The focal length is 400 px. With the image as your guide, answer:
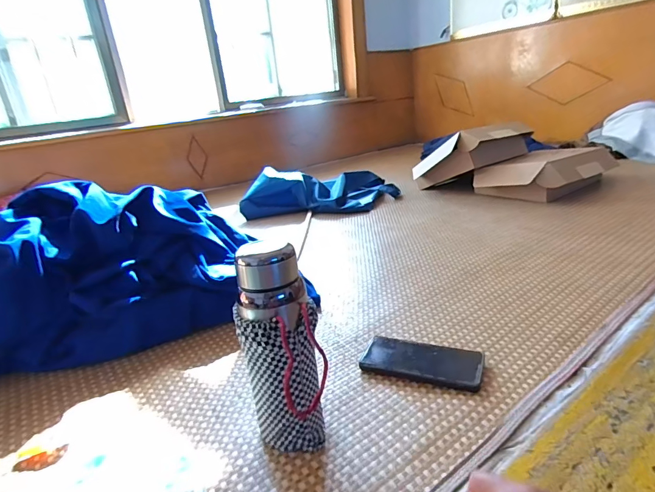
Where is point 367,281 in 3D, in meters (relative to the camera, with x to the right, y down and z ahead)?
(0.083, 0.073, 0.842)

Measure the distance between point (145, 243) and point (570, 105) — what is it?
2.084 meters

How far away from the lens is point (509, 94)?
2.204 m

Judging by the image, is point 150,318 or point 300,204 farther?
point 300,204

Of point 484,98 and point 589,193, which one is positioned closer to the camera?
point 589,193

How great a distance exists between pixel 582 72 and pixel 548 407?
1.990 metres

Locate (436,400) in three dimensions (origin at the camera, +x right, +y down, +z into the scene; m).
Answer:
(0.135, 0.192, 0.500)

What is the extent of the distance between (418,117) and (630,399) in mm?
2445

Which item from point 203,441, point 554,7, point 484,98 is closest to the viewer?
point 203,441

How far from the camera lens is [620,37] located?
176.2 centimetres

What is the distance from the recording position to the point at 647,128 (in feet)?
5.055

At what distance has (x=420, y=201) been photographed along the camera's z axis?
54.93 inches

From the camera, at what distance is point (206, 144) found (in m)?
1.972

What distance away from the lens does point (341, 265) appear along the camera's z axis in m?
0.934

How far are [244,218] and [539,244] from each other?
0.936 m

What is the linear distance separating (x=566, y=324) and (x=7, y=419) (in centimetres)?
81.1

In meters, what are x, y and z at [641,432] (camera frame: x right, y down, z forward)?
(0.308, 0.183, 0.395)

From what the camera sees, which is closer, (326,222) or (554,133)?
(326,222)

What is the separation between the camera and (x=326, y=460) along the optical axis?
17.08 inches

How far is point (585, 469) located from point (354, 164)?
2.129m

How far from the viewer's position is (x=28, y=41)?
5.298 feet

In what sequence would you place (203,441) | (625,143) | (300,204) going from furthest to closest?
(625,143), (300,204), (203,441)

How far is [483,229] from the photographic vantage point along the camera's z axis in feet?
3.459
